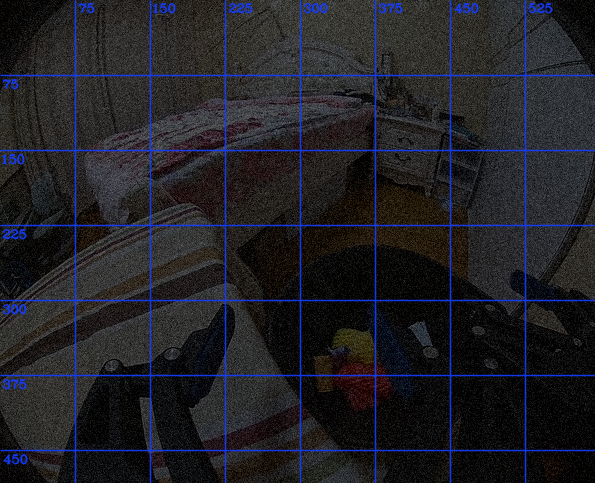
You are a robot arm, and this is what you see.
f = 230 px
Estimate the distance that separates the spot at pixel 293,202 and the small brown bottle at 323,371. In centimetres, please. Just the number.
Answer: 86
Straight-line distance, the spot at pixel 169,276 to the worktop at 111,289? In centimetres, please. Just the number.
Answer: 8
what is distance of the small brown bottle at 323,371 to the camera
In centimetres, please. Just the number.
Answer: 25
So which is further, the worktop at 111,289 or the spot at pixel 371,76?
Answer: spot at pixel 371,76
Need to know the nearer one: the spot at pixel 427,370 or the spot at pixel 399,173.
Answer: spot at pixel 427,370
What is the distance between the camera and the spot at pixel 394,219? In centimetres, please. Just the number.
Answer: 134
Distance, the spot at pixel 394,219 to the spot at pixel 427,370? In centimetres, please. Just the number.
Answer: 140
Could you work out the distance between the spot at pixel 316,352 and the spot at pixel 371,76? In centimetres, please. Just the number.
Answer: 212
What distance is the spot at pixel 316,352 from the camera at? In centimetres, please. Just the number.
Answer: 27
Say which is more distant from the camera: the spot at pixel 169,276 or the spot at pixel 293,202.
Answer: spot at pixel 293,202
